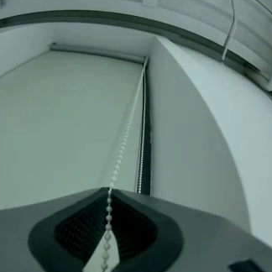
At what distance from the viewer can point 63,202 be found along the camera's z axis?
71 mm

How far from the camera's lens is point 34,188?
0.735 feet

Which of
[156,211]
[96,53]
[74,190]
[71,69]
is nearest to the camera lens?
[156,211]

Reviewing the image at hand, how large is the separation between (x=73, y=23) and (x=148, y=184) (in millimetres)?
1086

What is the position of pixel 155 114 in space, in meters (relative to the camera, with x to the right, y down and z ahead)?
(0.070, -0.074, 0.445)

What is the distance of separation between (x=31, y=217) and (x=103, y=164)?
0.27 m

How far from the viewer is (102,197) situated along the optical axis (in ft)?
0.30

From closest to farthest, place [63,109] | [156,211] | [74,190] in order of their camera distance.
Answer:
[156,211] < [74,190] < [63,109]

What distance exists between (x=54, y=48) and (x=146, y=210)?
111.7 centimetres

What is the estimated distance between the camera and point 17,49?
0.43 metres

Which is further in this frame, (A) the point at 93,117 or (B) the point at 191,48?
(B) the point at 191,48

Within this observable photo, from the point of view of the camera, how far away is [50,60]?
606mm

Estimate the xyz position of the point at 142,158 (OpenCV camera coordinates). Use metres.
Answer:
(0.021, 0.064, 0.371)

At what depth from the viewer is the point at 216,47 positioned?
2.983ft

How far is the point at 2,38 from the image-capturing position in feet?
1.00

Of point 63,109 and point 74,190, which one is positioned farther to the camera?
point 63,109

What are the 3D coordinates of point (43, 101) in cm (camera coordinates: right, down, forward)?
(-34.6, -12.8, 38.4)

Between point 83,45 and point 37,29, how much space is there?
36.0 centimetres

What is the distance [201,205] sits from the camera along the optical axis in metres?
0.15

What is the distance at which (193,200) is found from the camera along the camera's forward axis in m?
0.17

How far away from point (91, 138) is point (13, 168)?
0.752 feet

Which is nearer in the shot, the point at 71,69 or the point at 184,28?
the point at 71,69

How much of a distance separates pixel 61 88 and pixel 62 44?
0.60 m
